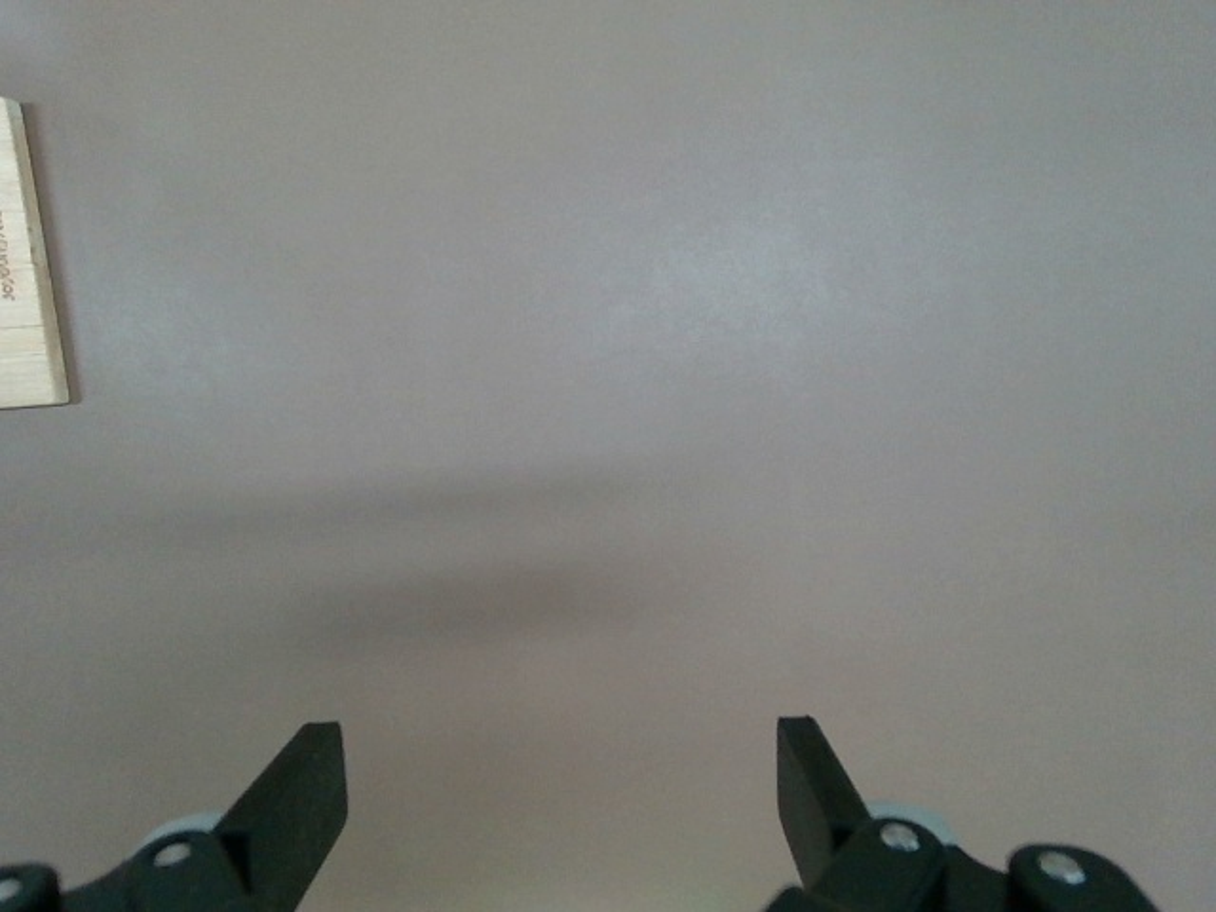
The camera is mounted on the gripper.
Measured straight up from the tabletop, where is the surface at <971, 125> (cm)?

0.0

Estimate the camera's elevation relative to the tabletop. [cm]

59.6

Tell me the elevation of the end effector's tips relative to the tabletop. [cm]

44.2

